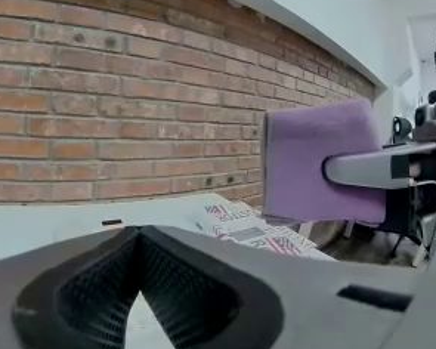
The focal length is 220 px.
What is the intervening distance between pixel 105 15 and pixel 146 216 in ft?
1.816

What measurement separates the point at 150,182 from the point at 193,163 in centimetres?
16.3

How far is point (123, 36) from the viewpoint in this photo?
475 mm

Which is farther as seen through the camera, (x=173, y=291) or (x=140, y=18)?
(x=140, y=18)

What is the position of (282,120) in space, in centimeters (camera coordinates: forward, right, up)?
(22.0, 6.4, 4.9)

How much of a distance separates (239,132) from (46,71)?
27.17 inches

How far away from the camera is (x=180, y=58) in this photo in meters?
0.613

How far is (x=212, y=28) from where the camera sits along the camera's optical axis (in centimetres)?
65.9

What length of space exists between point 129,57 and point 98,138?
242 millimetres

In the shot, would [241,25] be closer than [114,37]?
No

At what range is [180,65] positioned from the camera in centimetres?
62.1

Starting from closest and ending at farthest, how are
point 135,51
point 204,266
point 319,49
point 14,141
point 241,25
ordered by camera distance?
point 204,266, point 14,141, point 135,51, point 241,25, point 319,49

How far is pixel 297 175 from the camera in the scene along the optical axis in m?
0.235

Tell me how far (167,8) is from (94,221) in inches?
25.03

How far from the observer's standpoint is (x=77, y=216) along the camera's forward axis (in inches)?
19.02

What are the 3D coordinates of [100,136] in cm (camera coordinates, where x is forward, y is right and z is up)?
(52.3, -30.0, 9.1)

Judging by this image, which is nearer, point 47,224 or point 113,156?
point 47,224

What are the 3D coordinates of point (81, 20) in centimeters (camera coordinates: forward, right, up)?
(38.9, -31.5, 37.9)

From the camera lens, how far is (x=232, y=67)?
0.761 m

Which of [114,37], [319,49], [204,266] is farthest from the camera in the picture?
[319,49]

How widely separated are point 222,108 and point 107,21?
0.478 m

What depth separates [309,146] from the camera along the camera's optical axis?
224 mm

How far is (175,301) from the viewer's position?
0.086 meters
